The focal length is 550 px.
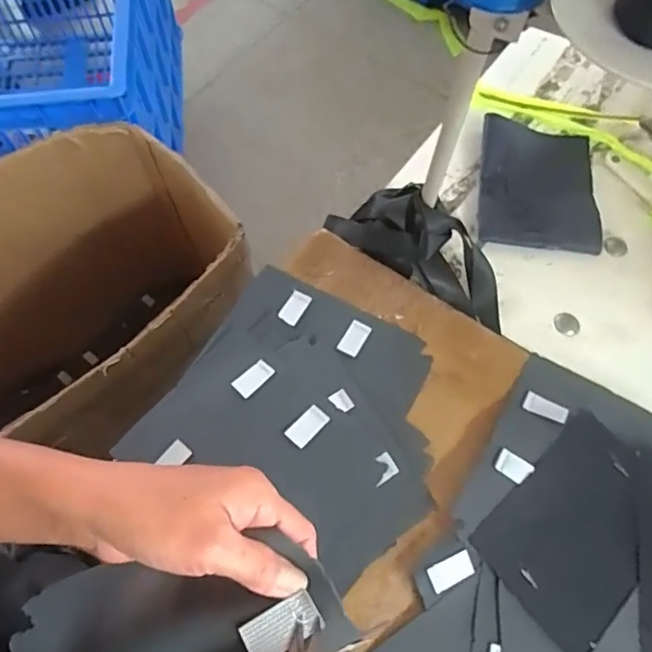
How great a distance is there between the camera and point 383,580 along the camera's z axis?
0.45m

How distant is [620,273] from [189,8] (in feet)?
7.40

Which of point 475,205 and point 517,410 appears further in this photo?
point 475,205

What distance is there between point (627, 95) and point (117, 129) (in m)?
0.76

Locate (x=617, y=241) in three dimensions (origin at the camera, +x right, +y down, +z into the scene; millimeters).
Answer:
(321, -93, 602)

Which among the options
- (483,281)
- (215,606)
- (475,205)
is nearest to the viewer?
(215,606)

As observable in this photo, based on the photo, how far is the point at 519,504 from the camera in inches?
18.02

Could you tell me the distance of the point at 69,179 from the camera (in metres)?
0.94

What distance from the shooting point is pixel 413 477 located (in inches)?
18.86

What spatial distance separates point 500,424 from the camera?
19.14 inches

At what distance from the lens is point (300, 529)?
0.897ft

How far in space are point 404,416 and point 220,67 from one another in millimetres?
1715

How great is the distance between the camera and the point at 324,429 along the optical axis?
484 mm

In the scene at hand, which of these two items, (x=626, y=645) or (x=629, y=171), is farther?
(x=629, y=171)

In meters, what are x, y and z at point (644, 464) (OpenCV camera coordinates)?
(0.283, 0.123, 0.486)

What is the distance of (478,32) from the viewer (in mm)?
357

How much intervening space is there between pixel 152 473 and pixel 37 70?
7.173ft

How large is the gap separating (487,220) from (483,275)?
78 millimetres

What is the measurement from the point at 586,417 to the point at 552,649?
193mm

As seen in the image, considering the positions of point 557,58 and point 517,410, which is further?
point 557,58

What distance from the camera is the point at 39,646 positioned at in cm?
27.6

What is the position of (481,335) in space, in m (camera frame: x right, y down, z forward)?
(0.155, 0.009, 0.544)

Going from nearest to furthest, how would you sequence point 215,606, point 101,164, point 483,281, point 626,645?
point 215,606, point 626,645, point 483,281, point 101,164
